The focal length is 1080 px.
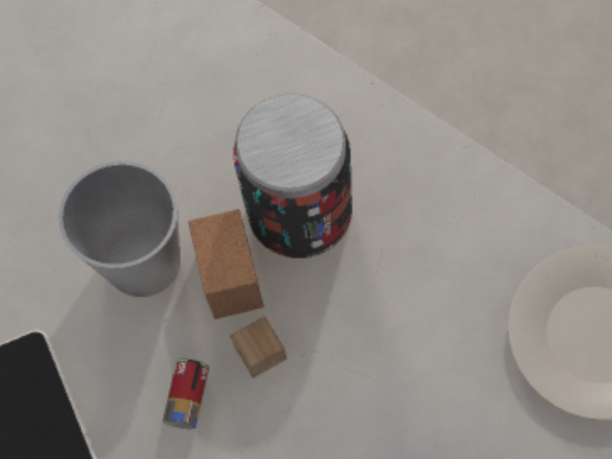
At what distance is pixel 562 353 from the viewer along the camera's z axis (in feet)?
2.821

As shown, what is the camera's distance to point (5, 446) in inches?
33.47

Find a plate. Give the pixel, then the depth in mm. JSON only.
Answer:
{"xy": [599, 331], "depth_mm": 866}

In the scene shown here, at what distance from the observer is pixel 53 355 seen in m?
0.878

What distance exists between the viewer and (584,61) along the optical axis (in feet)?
5.934

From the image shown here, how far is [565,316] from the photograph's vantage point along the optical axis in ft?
2.862

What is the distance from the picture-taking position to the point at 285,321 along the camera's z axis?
0.888 meters

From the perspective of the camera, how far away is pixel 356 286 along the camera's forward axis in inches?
35.31

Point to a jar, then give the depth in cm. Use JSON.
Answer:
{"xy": [294, 174], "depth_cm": 79.8}

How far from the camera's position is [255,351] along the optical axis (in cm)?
84.6

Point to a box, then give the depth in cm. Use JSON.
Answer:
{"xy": [225, 264], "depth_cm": 84.6}
